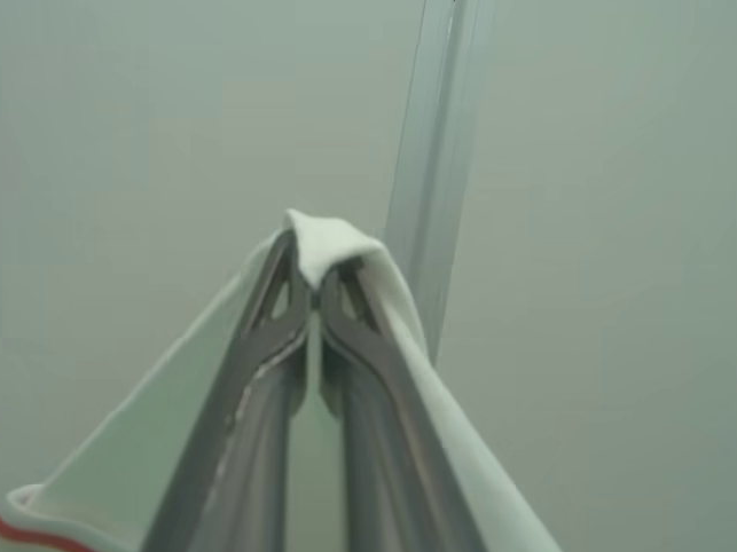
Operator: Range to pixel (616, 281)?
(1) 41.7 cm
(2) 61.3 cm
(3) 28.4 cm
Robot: (2)
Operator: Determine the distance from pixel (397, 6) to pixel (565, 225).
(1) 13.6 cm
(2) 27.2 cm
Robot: (2)
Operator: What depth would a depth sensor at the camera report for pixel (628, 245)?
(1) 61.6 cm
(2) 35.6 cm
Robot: (1)
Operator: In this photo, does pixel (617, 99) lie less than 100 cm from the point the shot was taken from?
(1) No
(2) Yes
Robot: (2)
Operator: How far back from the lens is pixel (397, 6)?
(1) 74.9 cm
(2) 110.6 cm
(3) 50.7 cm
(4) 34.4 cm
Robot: (3)
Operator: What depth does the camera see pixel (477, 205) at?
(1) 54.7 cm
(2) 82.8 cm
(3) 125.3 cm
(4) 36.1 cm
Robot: (1)
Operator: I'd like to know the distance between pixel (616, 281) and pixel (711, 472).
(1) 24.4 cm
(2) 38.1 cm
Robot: (1)
